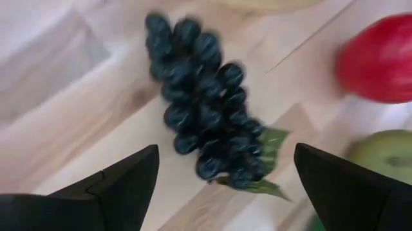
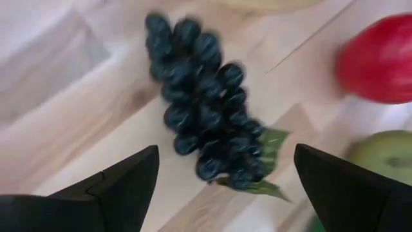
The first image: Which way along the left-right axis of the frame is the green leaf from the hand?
Right.
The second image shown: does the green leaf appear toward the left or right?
Right.
